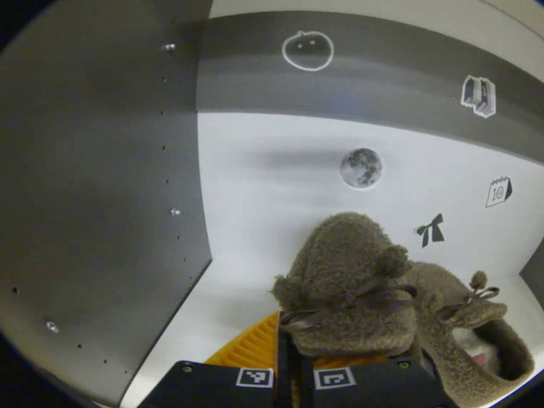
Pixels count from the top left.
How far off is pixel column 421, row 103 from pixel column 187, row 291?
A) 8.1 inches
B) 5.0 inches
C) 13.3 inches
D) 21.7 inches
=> C)
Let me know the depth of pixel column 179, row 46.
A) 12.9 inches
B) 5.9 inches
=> B)
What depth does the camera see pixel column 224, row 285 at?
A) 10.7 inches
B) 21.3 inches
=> A)
